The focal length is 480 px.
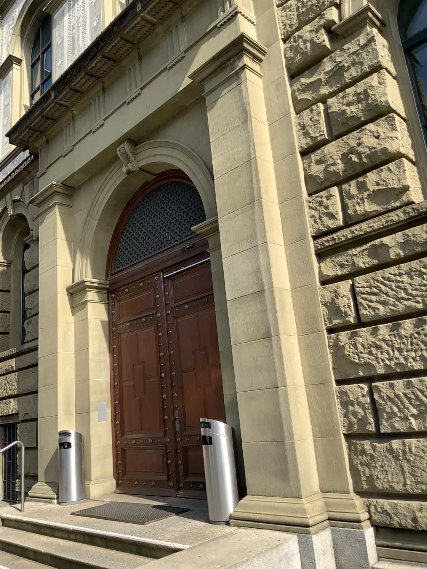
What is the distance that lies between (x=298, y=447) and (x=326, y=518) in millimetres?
666

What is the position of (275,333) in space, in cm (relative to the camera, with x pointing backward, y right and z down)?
(-489, 65, 57)

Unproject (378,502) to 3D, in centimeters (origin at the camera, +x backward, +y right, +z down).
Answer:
(-417, 145, 197)

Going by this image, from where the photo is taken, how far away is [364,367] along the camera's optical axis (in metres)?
4.43

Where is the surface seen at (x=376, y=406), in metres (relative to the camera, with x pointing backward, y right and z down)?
(-4.32, 1.49, 1.17)

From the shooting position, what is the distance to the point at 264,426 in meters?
4.82

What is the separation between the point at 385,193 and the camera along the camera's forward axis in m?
4.61

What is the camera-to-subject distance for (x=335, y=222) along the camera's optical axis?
196 inches

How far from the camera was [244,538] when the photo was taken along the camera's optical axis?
409cm

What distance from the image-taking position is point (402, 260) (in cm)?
435

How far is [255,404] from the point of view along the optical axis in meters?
4.94

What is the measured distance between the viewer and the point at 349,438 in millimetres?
4492

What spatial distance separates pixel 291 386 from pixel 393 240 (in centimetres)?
171

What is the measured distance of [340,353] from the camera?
4.62 m
